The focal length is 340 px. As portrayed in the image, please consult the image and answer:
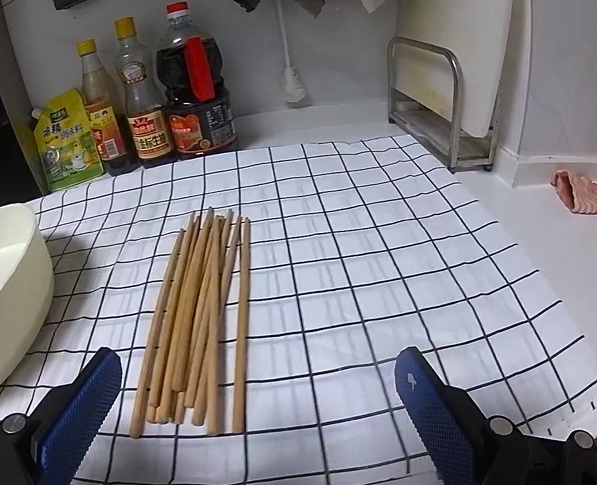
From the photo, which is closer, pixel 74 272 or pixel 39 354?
pixel 39 354

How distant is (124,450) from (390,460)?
17.1 cm

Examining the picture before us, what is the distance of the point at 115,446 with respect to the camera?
0.575ft

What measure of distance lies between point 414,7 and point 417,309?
47.3 centimetres

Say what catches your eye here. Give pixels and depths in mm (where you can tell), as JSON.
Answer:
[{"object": "tray", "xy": [35, 275], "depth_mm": 246}, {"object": "chopsticks", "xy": [196, 319], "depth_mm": 261}, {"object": "pink cloth", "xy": [595, 197]}, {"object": "metal rack", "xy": [440, 109], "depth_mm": 432}]

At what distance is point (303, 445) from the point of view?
7.12 inches

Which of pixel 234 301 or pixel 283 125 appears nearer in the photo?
pixel 234 301

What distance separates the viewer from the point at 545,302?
9.17 inches

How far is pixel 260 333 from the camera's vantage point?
254mm

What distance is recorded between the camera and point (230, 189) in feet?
1.42

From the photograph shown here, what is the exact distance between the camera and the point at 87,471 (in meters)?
0.15

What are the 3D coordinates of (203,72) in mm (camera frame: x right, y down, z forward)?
(-125, -240, 419)

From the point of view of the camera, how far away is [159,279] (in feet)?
1.01

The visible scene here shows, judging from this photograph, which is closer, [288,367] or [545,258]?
[288,367]

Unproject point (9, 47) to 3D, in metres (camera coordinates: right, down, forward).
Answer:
(-0.502, -0.372, 0.368)

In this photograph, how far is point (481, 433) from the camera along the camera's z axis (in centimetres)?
6.4

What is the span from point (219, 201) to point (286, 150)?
128mm

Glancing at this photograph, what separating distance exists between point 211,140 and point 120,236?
0.20 m
